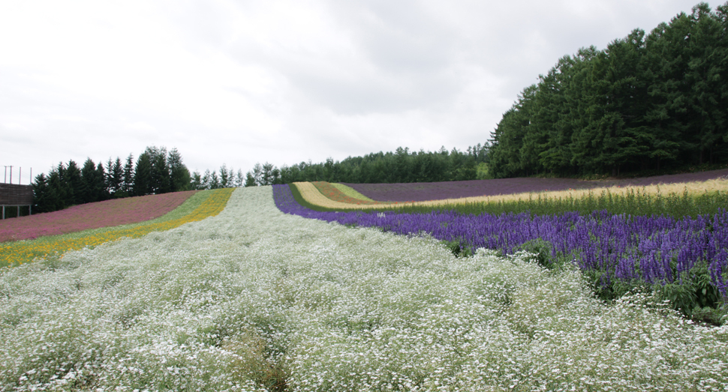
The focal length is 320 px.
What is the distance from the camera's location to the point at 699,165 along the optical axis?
26.9m

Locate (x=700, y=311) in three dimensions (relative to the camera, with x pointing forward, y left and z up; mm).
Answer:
(2939, -3099, -1064)

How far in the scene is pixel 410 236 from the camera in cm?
918

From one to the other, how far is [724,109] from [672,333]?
116ft

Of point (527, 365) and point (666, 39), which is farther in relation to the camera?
point (666, 39)

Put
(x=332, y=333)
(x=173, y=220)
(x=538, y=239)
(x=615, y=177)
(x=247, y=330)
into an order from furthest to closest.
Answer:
(x=615, y=177), (x=173, y=220), (x=538, y=239), (x=247, y=330), (x=332, y=333)

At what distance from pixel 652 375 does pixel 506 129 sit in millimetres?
58753

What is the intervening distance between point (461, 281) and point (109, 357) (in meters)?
3.88

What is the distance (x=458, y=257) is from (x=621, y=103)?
1323 inches

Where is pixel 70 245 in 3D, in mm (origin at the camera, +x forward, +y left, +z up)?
(10062, 9236, -1561)

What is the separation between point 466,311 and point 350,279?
2.31 meters

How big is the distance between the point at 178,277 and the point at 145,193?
62.9 metres

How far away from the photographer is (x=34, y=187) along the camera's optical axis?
3847 centimetres

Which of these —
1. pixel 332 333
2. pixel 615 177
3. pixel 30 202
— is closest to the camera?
pixel 332 333

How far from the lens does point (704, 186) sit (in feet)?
29.0

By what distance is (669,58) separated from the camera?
2752 cm

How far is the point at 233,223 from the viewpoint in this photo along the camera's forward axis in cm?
1756

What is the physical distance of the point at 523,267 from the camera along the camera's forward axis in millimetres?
4566

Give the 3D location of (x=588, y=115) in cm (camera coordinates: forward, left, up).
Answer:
(3127, -2201, 794)

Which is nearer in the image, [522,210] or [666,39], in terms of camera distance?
[522,210]

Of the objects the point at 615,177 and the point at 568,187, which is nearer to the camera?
the point at 568,187

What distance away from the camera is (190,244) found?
984cm

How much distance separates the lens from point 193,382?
2.35m
